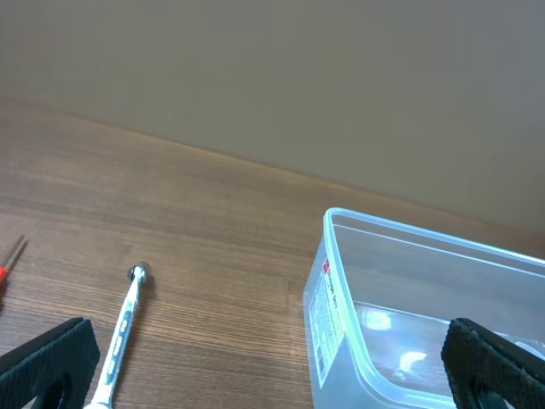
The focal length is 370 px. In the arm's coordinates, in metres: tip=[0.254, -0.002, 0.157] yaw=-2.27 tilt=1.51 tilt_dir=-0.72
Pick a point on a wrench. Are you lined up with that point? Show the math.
Wrench: at (125, 324)
Going straight down, the gripper lands: below the picture
Error right in the picture ~ -0.065 m
Error up in the picture ~ 0.124 m
Picture right, in the arm's axes = (cos(yaw), sin(yaw)) = (cos(-2.27), sin(-2.27)) = (-0.644, -0.765)
Picture up, in the arm's axes = (-sin(yaw), cos(yaw)) = (0.765, -0.644)
Move = error right * picture right + error up * picture up = -0.065 * (-0.644, -0.765) + 0.124 * (0.765, -0.644) = (0.137, -0.030) m
New position = tip + move = (0.254, -0.002) + (0.137, -0.030) = (0.391, -0.032) m
Distance to move = sqrt(0.137**2 + (-0.030)**2) = 0.140 m
Lined up (within 0.02 m)? 0.140 >= 0.02, so no
